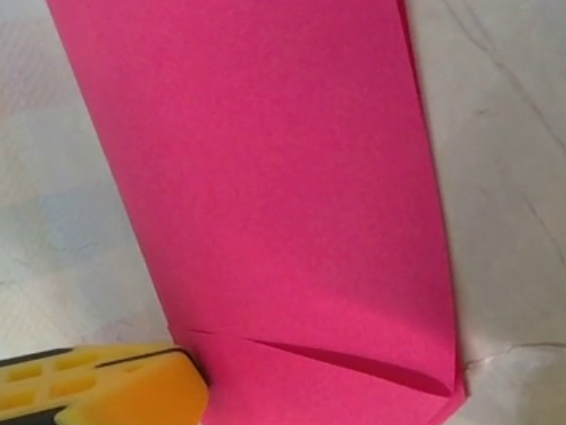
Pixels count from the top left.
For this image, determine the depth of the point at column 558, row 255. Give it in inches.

About 3.1 inches

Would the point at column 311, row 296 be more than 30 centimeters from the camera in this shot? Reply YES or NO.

NO

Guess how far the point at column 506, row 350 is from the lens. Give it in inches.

About 3.5 inches

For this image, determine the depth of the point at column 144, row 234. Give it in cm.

About 16.4 centimeters

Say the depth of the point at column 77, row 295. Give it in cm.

About 21.9 centimeters

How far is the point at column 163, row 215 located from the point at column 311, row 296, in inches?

About 1.9 inches

